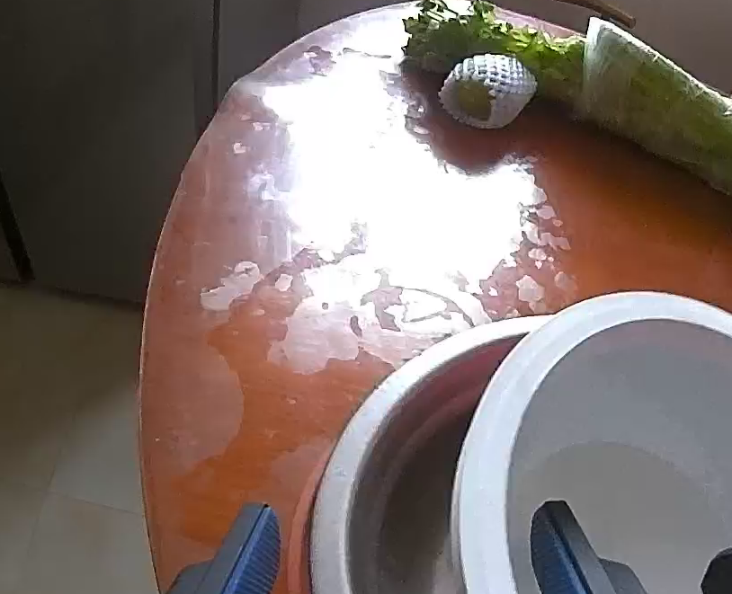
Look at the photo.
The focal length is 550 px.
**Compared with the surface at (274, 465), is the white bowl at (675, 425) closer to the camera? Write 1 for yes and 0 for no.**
1

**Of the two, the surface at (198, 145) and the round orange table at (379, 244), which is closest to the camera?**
round orange table at (379, 244)

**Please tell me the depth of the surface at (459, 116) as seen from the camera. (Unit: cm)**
36.2

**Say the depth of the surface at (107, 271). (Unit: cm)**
109.2

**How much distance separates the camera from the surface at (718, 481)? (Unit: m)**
0.121

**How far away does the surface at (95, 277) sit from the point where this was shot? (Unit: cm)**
110.7

